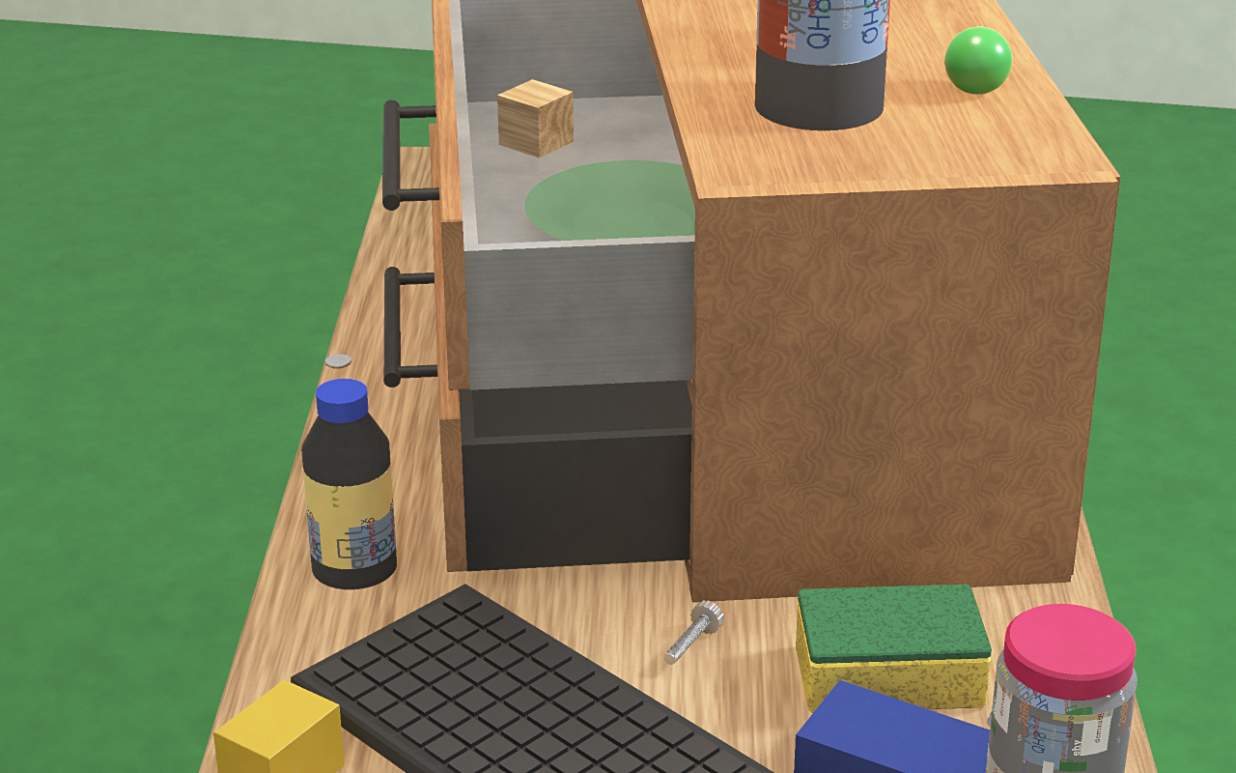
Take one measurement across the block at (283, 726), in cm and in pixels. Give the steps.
True size ≈ 6.2 cm
Endpoints: (222, 726), (340, 726)
Size in pixels = 340 − 222 = 118 px
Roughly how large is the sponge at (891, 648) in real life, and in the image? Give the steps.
True size ≈ 10.6 cm
Endpoints: (797, 651), (990, 645)
Size in pixels = √((990 − 797)² + (651 − 645)²) = 193 px
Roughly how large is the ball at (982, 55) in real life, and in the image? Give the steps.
True size ≈ 3.9 cm
Endpoints: (954, 84), (1002, 36)
Size in pixels = √((1002 − 954)² + (84 − 36)²) = 68 px
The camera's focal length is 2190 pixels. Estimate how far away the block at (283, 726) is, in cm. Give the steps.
Distance = focal length × true size ÷ size in pixels = 2190 × 6.2 ÷ 118 = 115.1 cm
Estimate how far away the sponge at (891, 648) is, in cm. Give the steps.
Distance = focal length × true size ÷ size in pixels = 2190 × 10.6 ÷ 193 = 120.3 cm
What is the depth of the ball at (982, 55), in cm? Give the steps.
Distance = focal length × true size ÷ size in pixels = 2190 × 3.9 ÷ 68 = 125.6 cm
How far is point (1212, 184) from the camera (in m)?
3.984
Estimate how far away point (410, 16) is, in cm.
456.2
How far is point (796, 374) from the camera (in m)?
1.237
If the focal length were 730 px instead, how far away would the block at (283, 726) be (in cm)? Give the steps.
Distance = focal length × true size ÷ size in pixels = 730 × 6.2 ÷ 118 = 38.4 cm
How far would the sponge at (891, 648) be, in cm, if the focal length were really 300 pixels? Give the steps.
Distance = focal length × true size ÷ size in pixels = 300 × 10.6 ÷ 193 = 16.5 cm
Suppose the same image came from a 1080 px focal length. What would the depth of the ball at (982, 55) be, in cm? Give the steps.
Distance = focal length × true size ÷ size in pixels = 1080 × 3.9 ÷ 68 = 61.9 cm
